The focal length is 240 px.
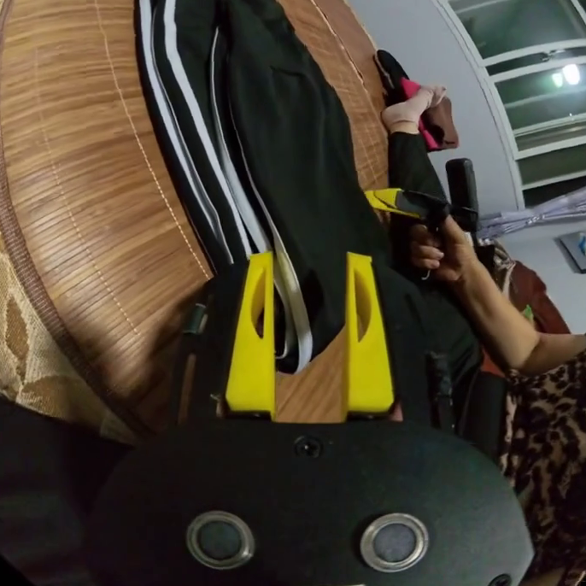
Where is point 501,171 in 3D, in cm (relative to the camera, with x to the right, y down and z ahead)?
(180.3, -99.1, 140.1)

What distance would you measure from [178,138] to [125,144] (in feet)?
0.141

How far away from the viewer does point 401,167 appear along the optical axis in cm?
54.7

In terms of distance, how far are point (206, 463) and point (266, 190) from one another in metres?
0.184

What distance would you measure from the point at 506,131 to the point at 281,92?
228.5 centimetres

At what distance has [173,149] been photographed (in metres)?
0.157

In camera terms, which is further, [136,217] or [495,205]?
[495,205]

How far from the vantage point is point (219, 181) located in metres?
0.173

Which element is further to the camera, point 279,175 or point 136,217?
point 279,175

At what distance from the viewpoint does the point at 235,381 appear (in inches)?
2.83

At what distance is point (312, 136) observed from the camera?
10.05 inches

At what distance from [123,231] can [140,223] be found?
0.048 ft

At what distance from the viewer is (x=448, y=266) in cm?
36.1

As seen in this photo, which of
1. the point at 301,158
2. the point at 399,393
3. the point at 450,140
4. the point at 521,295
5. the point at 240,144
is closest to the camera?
the point at 399,393

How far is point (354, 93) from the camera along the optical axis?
470 mm

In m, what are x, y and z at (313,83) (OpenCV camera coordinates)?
(0.024, -0.288, 0.252)

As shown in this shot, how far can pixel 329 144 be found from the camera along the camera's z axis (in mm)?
283

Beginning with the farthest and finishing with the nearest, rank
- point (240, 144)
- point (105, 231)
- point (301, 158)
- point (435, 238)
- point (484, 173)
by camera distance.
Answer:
point (484, 173)
point (435, 238)
point (301, 158)
point (240, 144)
point (105, 231)

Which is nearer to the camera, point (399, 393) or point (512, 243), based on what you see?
point (399, 393)

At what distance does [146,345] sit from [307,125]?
0.287 metres

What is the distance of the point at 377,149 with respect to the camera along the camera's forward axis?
1.701 ft

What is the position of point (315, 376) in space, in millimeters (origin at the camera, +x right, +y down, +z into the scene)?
(26, 99, 279)

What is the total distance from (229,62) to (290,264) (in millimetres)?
213
